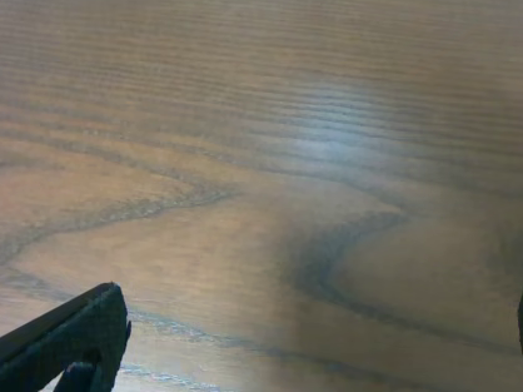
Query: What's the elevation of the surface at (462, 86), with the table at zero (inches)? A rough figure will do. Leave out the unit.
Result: 0
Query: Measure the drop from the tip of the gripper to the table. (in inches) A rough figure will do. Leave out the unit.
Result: 3
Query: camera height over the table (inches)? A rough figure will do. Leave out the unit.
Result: 7
